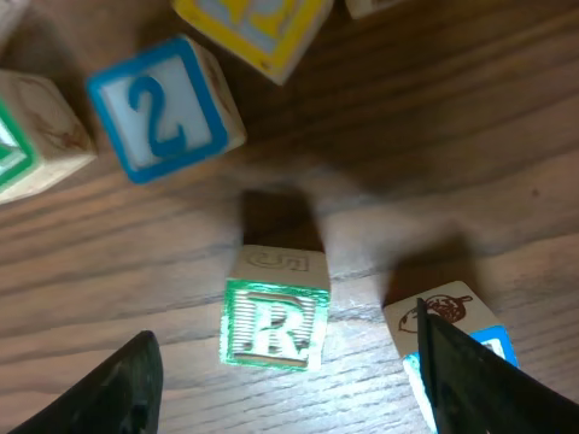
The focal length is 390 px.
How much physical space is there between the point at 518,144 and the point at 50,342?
7.34 inches

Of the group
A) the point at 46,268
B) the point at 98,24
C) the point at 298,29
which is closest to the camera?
the point at 298,29

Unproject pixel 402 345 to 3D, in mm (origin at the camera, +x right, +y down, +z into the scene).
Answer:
(34, 39, 119)

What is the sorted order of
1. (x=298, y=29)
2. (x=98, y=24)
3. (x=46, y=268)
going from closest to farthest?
(x=298, y=29), (x=98, y=24), (x=46, y=268)

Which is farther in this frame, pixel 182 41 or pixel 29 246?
pixel 29 246

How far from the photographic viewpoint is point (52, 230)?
14.1 cm

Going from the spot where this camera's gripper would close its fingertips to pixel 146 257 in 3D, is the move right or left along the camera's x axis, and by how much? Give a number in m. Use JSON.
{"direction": "left", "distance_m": 0.050}

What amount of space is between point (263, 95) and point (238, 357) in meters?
0.083

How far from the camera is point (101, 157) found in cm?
13.4

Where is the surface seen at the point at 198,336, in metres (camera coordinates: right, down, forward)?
(-0.035, 0.046, 0.149)

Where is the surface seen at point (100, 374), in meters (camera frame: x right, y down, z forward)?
(-0.035, 0.029, 0.071)

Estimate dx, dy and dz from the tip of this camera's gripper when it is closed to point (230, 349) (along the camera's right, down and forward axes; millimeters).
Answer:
(-14, 5, 21)

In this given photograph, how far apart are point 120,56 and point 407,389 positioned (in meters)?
0.158

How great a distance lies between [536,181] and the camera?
0.131 m

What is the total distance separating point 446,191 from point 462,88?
3.3cm

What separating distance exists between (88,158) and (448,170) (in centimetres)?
12.0

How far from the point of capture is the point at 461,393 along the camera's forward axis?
0.076m

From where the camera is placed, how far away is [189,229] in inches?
5.47

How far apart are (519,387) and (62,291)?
0.149m

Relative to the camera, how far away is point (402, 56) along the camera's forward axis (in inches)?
4.85

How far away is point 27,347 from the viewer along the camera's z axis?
153mm

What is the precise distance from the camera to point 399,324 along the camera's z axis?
0.423 ft

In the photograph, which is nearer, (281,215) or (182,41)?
(182,41)

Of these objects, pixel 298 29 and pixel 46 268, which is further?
pixel 46 268

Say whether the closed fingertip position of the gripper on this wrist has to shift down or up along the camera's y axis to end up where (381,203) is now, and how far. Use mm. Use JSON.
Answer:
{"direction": "up", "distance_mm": 39}

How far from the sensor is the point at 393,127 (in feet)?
0.421

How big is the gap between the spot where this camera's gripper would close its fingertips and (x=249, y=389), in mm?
69
